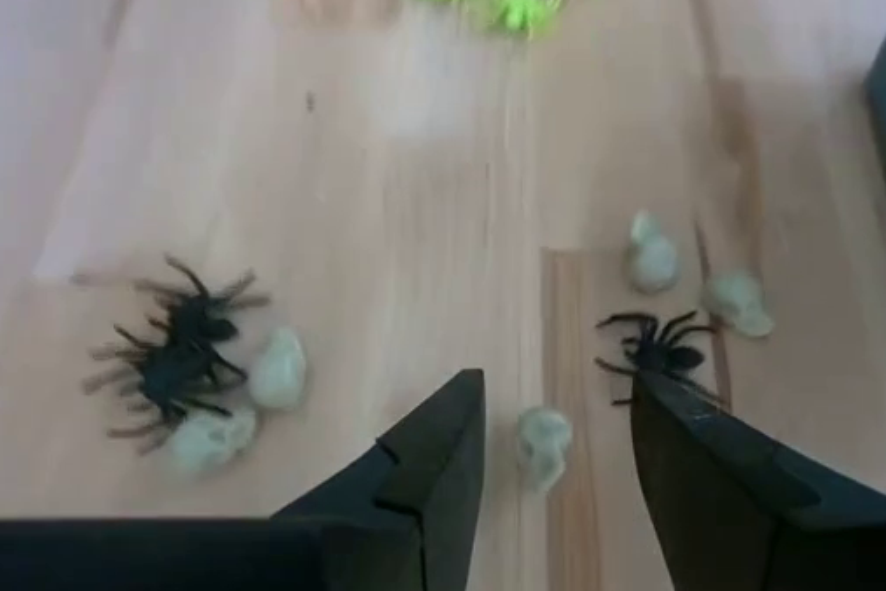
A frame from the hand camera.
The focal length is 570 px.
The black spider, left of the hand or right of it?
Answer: right
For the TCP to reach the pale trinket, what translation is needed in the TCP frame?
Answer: 0.00 m to the left, 0.02 m down, 0.02 m forward
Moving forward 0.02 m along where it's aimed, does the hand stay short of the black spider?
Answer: yes
